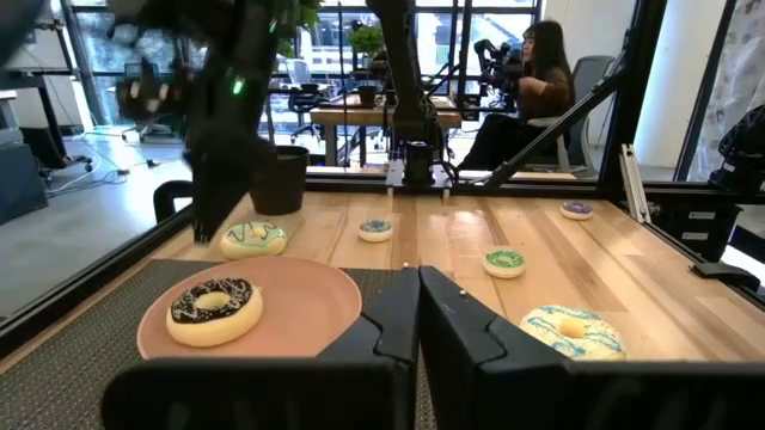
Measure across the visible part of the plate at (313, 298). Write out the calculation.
True span ≈ 19.4 cm
Opposite edges: (149, 307), (361, 305)
Span in pixels = √((361 − 149)² + (307 − 305)²) = 212 px
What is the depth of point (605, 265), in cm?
49.2
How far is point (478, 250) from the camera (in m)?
0.528
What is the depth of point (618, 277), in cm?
46.4
